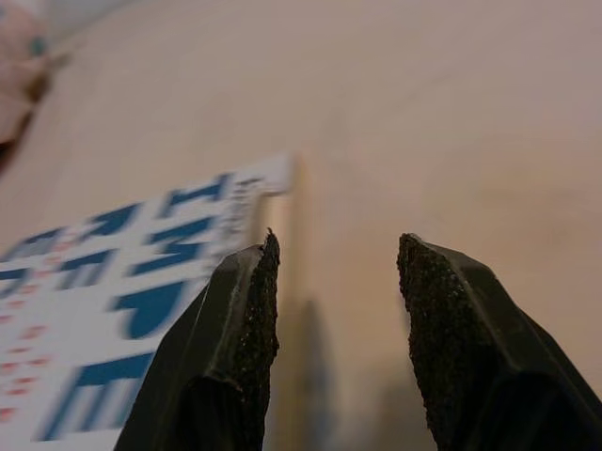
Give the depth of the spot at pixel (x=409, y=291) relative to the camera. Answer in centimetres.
9.9

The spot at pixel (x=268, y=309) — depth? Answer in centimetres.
8.6

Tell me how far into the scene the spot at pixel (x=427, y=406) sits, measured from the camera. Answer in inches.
3.1

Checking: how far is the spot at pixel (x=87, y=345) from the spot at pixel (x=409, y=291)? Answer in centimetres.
12.2

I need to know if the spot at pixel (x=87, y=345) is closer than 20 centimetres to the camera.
Yep.

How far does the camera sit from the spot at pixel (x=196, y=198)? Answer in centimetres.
18.3

